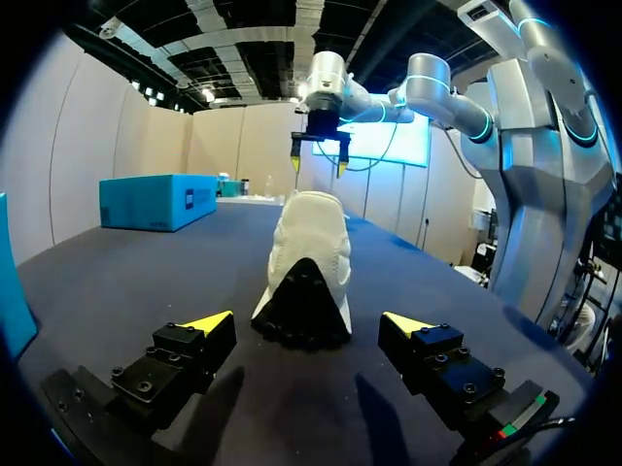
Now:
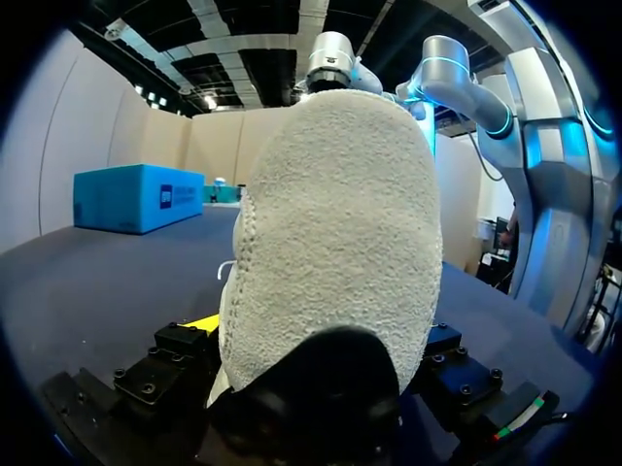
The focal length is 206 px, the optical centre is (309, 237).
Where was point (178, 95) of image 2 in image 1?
[175, 89]
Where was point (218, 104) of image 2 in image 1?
[215, 96]
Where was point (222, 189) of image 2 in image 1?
[226, 184]
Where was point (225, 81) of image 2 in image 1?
[223, 73]
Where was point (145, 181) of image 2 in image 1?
[174, 187]
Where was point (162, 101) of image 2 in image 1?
[159, 95]
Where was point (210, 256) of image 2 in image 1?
[236, 250]
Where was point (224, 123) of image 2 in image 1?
[225, 119]
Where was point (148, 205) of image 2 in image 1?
[177, 207]
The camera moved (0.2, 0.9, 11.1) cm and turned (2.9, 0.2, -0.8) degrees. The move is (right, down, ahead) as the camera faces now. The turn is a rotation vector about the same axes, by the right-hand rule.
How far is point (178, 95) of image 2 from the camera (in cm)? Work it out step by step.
Same point in image 1: (175, 89)
Lens distortion: too large to triangulate
Estimated depth ≈ 360.9 cm
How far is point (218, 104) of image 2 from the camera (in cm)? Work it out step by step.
Same point in image 1: (215, 96)
Lens distortion: too large to triangulate
Estimated depth ≈ 444.0 cm
